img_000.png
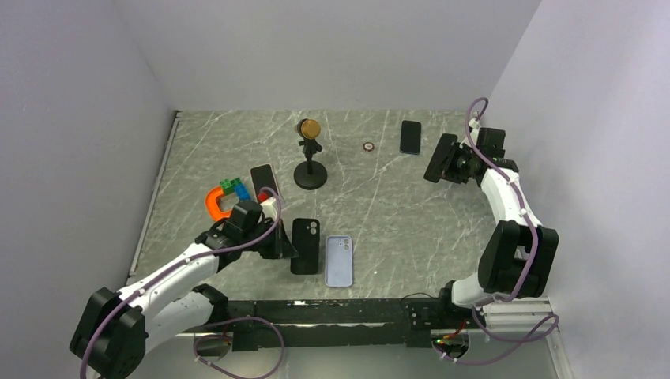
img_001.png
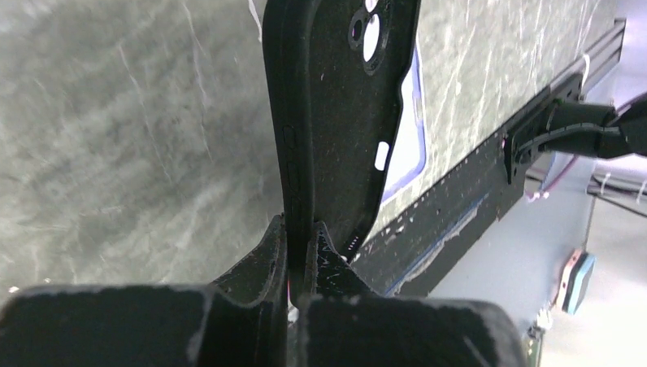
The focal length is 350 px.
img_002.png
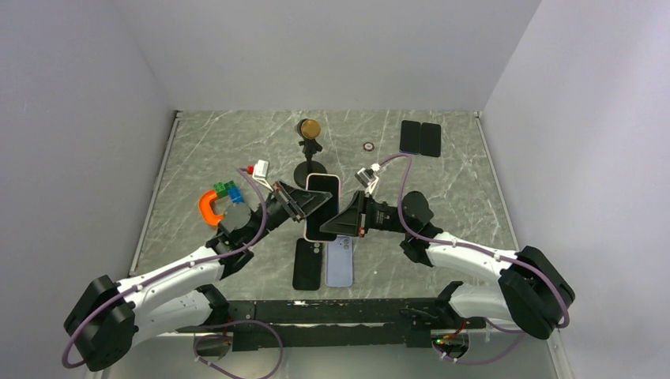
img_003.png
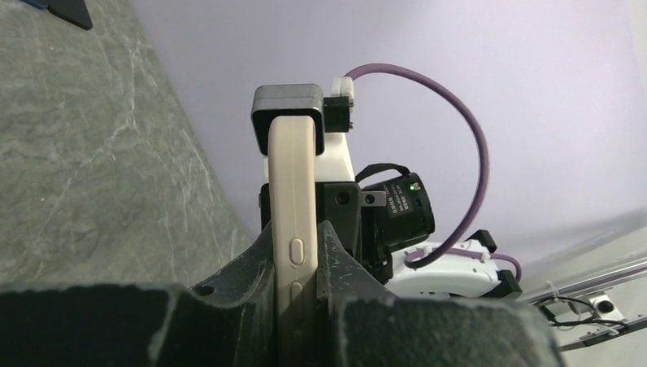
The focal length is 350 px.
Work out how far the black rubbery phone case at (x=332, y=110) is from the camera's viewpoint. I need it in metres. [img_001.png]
Depth: 0.129 metres.
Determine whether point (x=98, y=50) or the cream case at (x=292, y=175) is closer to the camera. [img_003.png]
The cream case at (x=292, y=175).
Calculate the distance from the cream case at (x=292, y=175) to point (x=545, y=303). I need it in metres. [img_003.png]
Just about 0.820 metres.
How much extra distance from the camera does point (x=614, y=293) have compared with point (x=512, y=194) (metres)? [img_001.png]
Around 0.516 metres, I think.
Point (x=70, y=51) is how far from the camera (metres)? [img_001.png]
Maybe 0.132 metres.
